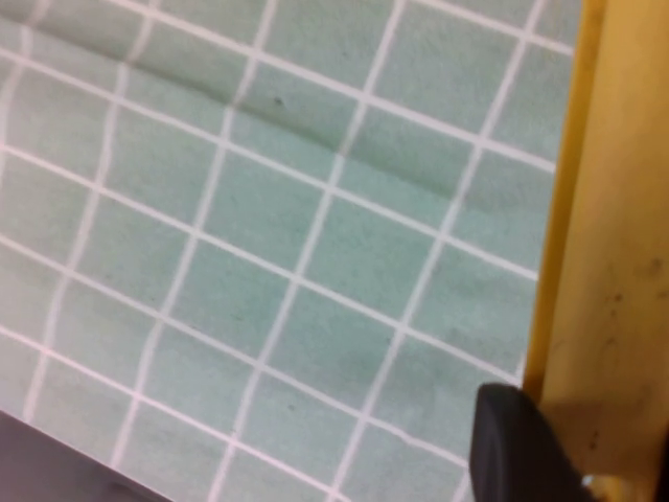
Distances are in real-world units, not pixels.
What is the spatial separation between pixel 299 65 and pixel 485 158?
0.265 ft

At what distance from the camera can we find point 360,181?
0.815 feet

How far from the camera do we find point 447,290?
247mm

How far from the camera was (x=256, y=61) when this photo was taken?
25.1 cm

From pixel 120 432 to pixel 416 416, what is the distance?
0.13m

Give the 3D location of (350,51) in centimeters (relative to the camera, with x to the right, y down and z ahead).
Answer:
(0.9, -8.1, 24.4)

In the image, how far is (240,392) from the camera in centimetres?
26.8

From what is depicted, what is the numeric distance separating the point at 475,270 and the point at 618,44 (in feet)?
0.54

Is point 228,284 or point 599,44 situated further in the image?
point 228,284

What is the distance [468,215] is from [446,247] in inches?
0.58

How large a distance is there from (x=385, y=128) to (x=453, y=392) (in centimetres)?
10.8

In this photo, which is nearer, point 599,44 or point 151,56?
point 599,44

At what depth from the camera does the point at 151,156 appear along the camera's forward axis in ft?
0.87

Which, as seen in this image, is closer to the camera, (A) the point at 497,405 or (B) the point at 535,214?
(A) the point at 497,405

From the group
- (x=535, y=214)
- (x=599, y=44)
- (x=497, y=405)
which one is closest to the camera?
(x=599, y=44)

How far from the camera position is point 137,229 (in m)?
0.27

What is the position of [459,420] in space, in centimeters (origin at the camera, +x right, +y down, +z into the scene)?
(5.2, 6.4, 25.0)

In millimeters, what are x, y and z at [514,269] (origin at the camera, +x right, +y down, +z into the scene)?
(72, 3, 241)

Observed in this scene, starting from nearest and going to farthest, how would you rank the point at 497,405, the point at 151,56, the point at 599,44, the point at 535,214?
the point at 599,44 → the point at 497,405 → the point at 535,214 → the point at 151,56

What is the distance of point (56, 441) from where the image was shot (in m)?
0.31

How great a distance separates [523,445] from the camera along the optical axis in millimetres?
92

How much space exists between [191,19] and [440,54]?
10.0 cm

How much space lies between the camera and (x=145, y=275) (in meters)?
0.27
